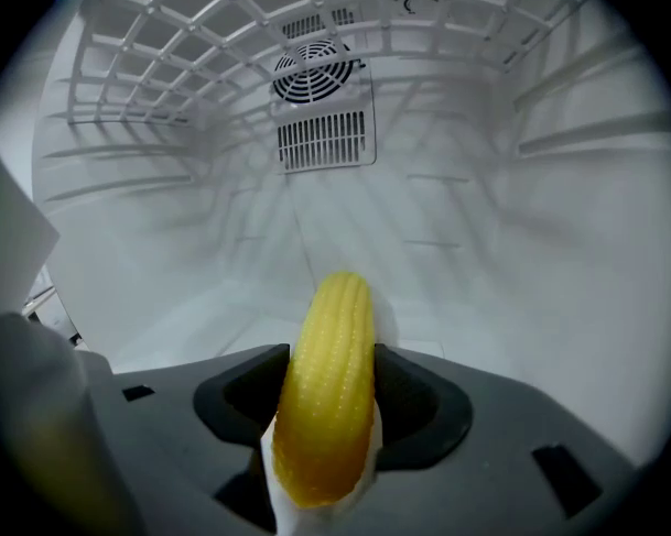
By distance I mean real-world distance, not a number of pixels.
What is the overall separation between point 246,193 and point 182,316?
0.168 m

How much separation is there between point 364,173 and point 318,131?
0.058 metres

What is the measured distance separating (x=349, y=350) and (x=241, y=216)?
7.31 inches

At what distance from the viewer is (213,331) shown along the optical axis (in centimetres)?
14.1

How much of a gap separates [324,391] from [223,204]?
0.226 metres

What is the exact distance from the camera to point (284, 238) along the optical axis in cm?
17.2

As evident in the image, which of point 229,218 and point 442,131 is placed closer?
point 442,131

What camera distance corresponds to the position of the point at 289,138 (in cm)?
13.2

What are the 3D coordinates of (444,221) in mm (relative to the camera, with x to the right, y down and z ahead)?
(92, -38, 123)

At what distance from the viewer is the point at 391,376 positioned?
0.246ft

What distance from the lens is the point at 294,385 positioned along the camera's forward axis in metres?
0.073

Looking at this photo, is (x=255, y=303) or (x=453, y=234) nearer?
(x=453, y=234)

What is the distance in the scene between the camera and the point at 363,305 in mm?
109

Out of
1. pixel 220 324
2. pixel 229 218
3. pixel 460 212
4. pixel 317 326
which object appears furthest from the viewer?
pixel 229 218

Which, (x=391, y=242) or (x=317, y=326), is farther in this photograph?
(x=391, y=242)

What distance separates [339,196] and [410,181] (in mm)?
62

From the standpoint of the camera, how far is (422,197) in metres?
0.122

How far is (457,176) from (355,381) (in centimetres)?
16.2

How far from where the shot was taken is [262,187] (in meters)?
0.158

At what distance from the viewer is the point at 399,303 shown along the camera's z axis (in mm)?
160

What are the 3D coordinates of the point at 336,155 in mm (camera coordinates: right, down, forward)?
(1, -98, 128)

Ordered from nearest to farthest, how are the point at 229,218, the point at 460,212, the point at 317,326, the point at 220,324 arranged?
1. the point at 317,326
2. the point at 460,212
3. the point at 220,324
4. the point at 229,218

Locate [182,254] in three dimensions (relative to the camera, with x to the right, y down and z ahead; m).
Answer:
(-0.197, -0.016, 0.168)
